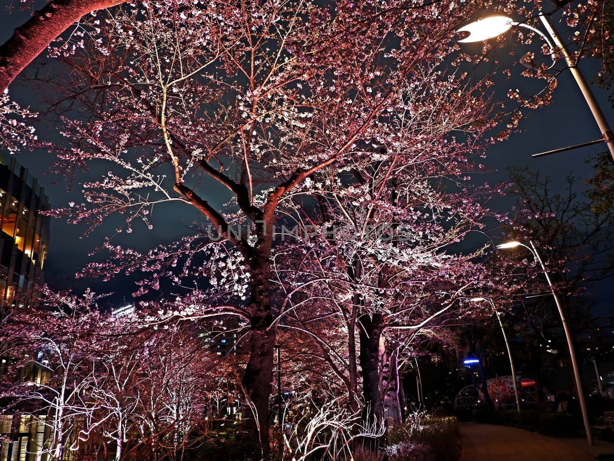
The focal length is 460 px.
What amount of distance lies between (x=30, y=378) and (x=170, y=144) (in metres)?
39.7

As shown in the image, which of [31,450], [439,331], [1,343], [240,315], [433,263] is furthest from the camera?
[31,450]

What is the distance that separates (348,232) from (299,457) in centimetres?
771

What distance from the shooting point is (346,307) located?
50.8 feet

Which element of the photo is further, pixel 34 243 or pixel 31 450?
pixel 34 243

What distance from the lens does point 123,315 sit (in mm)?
10108

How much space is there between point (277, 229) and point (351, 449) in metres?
7.42

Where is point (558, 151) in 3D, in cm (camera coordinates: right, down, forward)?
(368, -115, 677)

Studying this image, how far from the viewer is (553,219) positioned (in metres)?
24.8

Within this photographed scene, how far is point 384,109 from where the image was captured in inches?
429

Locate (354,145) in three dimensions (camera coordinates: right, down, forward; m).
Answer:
(1.24, -2.19, 11.95)

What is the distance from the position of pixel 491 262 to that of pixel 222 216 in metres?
18.4

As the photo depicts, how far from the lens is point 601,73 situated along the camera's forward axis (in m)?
10.4

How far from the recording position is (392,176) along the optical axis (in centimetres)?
1428

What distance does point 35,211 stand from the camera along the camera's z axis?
50641mm

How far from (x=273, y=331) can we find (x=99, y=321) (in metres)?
3.64

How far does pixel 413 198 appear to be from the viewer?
1482cm

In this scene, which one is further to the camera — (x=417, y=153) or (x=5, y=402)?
(x=5, y=402)

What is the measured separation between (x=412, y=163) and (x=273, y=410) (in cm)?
1110

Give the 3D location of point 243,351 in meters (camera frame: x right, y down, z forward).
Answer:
(-3.17, 6.06, 23.29)

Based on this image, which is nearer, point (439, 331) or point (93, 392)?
point (93, 392)

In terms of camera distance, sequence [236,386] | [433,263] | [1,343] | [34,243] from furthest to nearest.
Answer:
[34,243] → [1,343] → [236,386] → [433,263]

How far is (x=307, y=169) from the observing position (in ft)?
35.5
